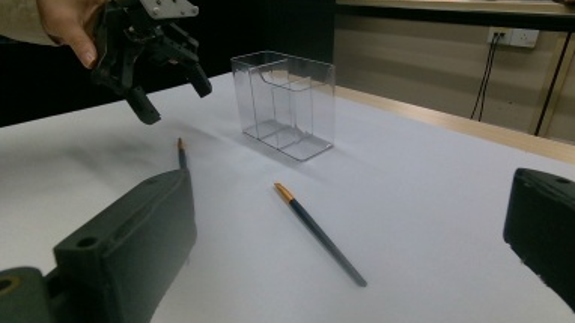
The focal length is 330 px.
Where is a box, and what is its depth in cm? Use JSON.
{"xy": [301, 110], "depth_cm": 35.1}
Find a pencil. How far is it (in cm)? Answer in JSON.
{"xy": [286, 194], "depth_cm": 31.3}
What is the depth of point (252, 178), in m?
0.353
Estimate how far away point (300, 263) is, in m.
0.247
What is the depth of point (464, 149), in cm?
39.3
